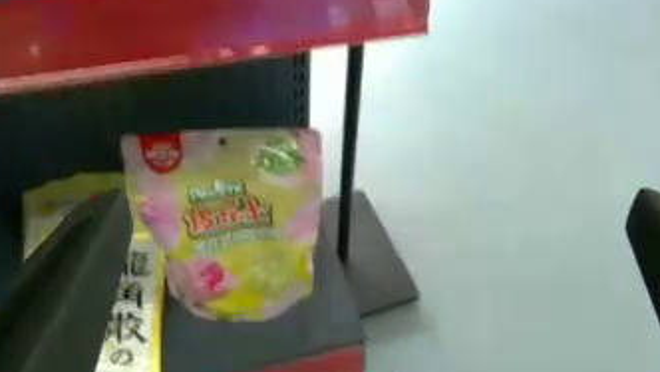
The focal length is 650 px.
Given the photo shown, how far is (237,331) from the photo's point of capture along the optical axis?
671 millimetres

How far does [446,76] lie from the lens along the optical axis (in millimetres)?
1811

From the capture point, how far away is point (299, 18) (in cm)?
34.0

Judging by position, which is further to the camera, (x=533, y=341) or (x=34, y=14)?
(x=533, y=341)

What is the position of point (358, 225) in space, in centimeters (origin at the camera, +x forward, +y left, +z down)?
(143.3, -6.5, 8.9)

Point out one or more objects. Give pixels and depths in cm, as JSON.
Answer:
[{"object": "snack bags", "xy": [221, 225], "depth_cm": 60.5}]

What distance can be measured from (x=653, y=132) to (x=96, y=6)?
1.720 metres

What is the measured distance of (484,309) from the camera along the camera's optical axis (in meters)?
1.333

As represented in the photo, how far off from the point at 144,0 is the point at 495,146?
143.2 cm

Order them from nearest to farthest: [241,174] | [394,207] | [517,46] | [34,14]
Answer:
[34,14] → [241,174] → [394,207] → [517,46]

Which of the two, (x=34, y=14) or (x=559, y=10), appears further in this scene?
(x=559, y=10)

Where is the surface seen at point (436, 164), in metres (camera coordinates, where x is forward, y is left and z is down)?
(1.597, -0.259, -0.050)

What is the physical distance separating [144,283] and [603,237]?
1.147 meters

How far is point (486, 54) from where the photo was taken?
188.7 centimetres

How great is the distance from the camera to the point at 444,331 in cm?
128.9

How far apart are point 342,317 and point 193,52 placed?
42.7cm

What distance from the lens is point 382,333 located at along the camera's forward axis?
1.276 metres

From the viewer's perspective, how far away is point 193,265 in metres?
0.626
